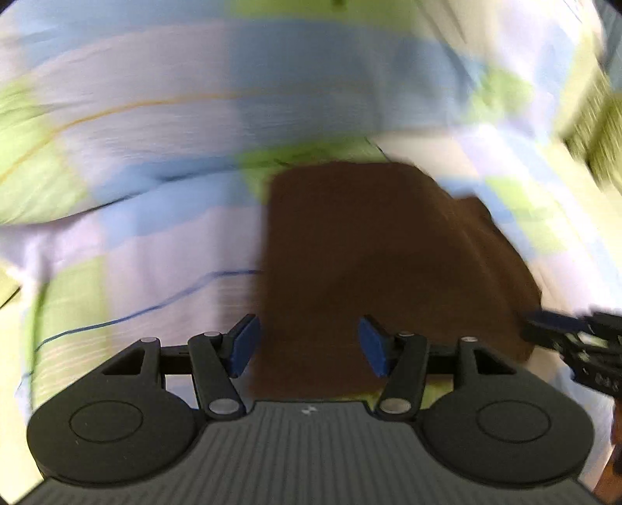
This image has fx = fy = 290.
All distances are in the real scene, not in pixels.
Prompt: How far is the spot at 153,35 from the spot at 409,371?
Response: roughly 225 mm

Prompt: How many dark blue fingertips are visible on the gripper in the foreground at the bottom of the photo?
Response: Two dark blue fingertips are visible on the foreground gripper.

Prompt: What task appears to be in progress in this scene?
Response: A piece of fabric appears to be being folded or arranged on a bed.

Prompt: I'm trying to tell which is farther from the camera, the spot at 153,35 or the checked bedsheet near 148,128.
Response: the checked bedsheet near 148,128

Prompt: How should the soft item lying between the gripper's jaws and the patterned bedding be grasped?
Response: Pinch it gently by an edge.

